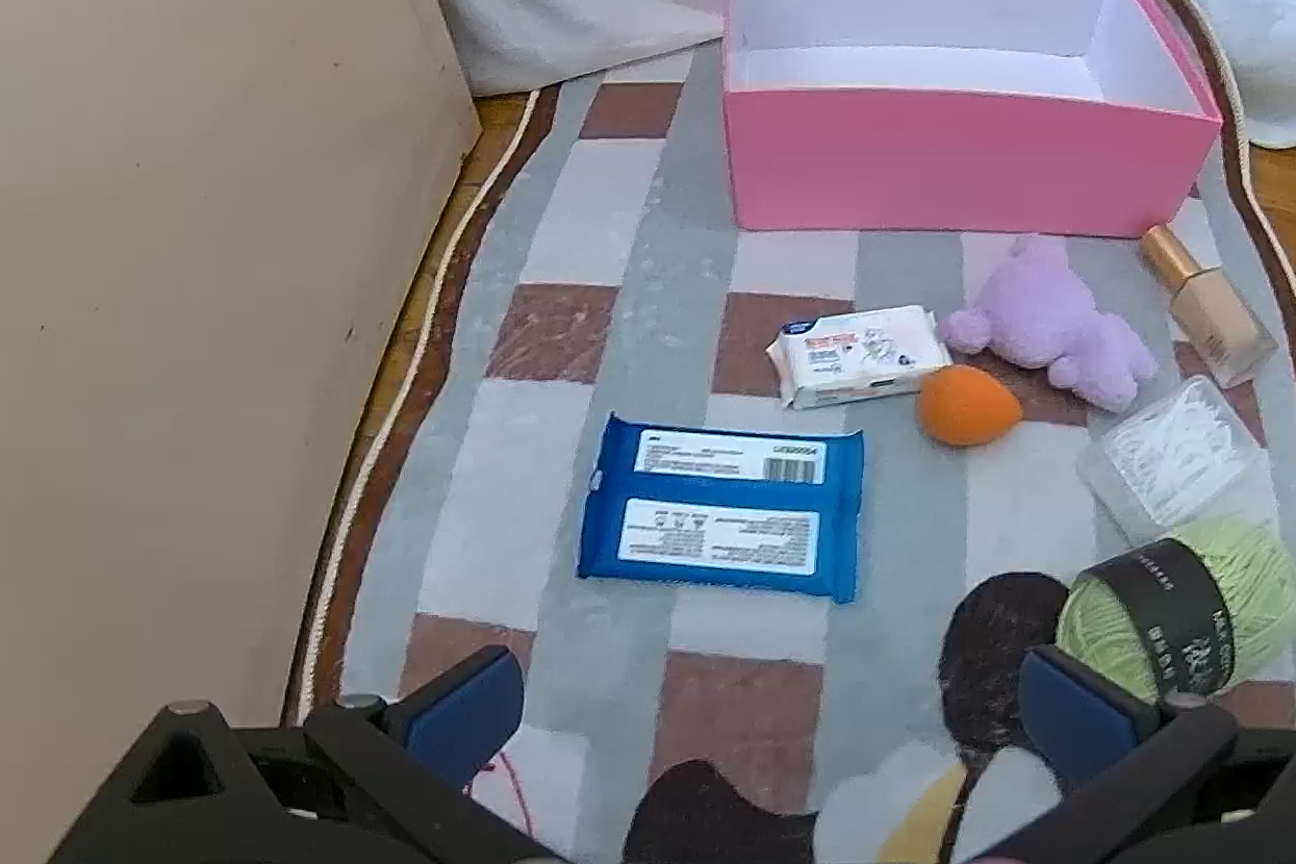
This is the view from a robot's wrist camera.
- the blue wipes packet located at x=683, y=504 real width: 7.4 centimetres
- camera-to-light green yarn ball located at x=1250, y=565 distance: 27.3 centimetres
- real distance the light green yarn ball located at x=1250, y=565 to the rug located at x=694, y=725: 24.6 centimetres
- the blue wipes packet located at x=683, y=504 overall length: 12.5 centimetres
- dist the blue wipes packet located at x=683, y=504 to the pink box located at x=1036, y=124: 26.6 centimetres
